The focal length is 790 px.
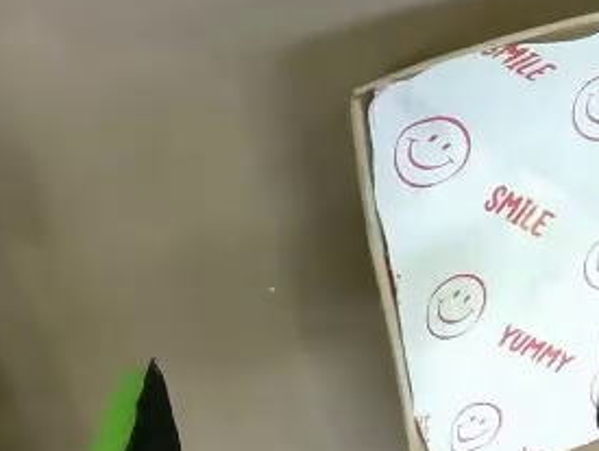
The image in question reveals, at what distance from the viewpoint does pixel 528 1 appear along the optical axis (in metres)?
0.16

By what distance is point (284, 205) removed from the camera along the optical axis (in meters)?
0.18

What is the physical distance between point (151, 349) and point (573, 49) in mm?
124

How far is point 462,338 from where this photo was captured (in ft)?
0.65

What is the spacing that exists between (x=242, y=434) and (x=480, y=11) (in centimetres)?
12.6

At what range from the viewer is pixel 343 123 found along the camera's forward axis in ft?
0.57

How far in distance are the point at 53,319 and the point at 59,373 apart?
0.02 m

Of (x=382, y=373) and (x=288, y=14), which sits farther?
(x=382, y=373)

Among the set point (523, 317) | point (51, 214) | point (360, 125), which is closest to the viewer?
point (360, 125)

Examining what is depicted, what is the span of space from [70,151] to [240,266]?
1.88 inches

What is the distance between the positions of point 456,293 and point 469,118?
1.84 inches

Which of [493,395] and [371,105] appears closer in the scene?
[371,105]

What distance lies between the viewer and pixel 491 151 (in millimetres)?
174

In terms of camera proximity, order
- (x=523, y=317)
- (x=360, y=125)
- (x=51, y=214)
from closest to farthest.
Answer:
(x=360, y=125), (x=51, y=214), (x=523, y=317)

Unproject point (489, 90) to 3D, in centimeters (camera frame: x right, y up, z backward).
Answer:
(4.1, 2.9, -16.4)

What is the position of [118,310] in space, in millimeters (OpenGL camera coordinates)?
(-44, -21, -189)

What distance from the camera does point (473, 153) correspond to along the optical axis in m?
0.17

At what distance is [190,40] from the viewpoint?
162 millimetres

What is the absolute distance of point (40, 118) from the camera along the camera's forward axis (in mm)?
167

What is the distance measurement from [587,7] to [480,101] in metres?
0.04

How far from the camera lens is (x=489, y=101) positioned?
16.6 centimetres

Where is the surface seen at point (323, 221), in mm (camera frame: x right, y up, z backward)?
(5, 1, -184)
